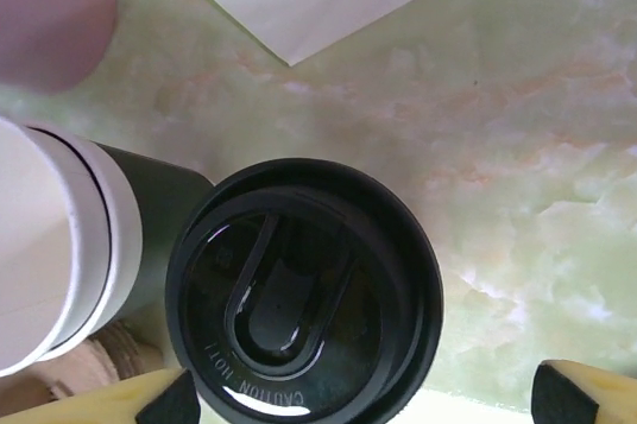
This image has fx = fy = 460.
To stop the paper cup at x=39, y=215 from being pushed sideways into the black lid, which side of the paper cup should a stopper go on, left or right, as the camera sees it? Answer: right
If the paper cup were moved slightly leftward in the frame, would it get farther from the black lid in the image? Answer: yes
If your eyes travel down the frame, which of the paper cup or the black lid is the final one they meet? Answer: the black lid
